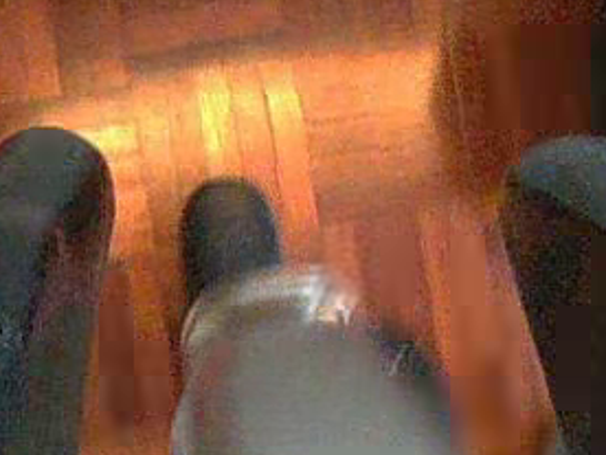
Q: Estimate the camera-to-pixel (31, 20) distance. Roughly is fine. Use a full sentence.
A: Along the camera's viewing axis, pixel (31, 20) is 626 mm out.
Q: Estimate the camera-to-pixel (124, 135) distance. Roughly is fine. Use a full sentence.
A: Along the camera's viewing axis, pixel (124, 135) is 639 mm out.
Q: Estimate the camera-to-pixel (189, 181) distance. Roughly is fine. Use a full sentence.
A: Along the camera's viewing axis, pixel (189, 181) is 648 mm out.
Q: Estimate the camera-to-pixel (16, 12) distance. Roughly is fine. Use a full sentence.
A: Along the camera's viewing axis, pixel (16, 12) is 624 mm out.
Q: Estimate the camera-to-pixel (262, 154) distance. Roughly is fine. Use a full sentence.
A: Along the camera's viewing axis, pixel (262, 154) is 655 mm out.
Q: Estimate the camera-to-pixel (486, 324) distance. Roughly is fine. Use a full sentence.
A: Along the camera's viewing axis, pixel (486, 324) is 687 mm out.
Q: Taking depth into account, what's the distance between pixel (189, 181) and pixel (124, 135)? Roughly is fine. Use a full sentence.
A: Pixel (124, 135) lies at a distance from pixel (189, 181) of about 58 mm.
